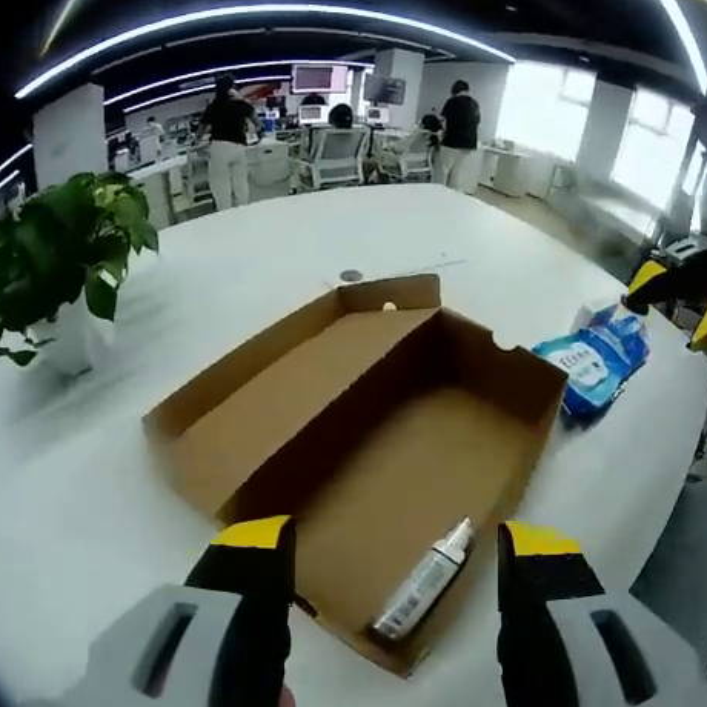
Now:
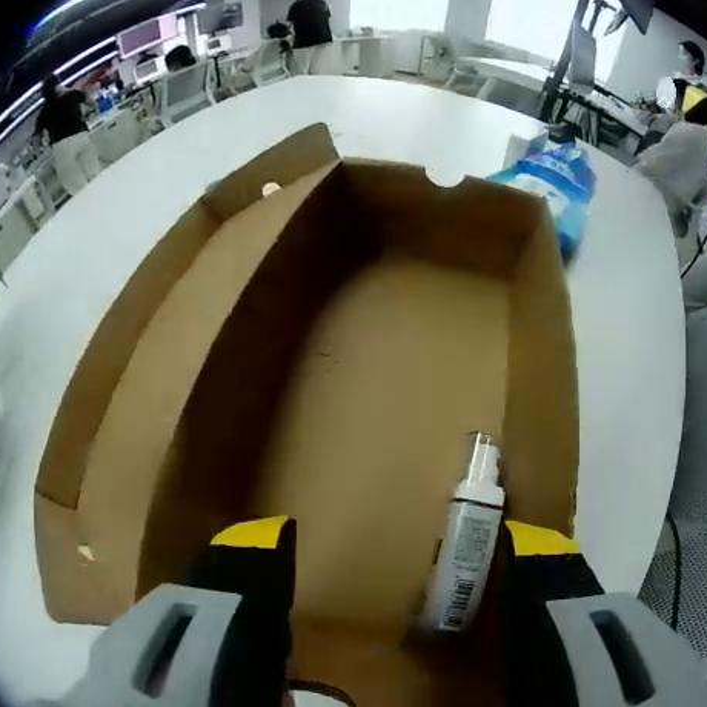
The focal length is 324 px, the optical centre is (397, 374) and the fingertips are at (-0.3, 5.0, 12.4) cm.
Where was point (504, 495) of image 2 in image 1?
[464, 558]
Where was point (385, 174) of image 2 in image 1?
[466, 328]
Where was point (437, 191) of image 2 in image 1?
[494, 351]
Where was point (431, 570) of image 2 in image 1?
[398, 587]
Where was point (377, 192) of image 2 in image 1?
[457, 338]
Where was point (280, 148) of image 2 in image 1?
[403, 282]
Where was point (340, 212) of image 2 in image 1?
[430, 344]
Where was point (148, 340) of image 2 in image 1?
[269, 374]
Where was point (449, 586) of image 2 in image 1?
[405, 597]
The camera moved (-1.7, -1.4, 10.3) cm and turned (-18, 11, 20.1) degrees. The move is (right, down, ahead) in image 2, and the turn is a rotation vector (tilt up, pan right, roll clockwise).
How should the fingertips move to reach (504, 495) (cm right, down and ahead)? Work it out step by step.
Match in image 1: (464, 558)
Lens distortion: too large to triangulate
Depth by eye ≈ 15.8 cm
Right of the camera ≈ 5.7 cm
Down from the camera ≈ 6.5 cm
Offset = (right, down, depth) − fingertips = (5.7, 6.5, 15.8) − (-0.3, 5.0, 12.4) = (6.0, 1.5, 3.4) cm
Would closing now pinch that exact spot? no
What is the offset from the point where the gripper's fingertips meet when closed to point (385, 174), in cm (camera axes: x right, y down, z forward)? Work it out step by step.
Match in image 1: (466, 328)
Lens distortion: too large to triangulate
Depth by eye ≈ 19.6 cm
Right of the camera ≈ -0.9 cm
Down from the camera ≈ -14.0 cm
Offset = (right, down, depth) − fingertips = (-0.9, -14.0, 19.6) − (-0.3, 5.0, 12.4) = (-0.6, -19.0, 7.2) cm
Would closing now pinch that exact spot? no
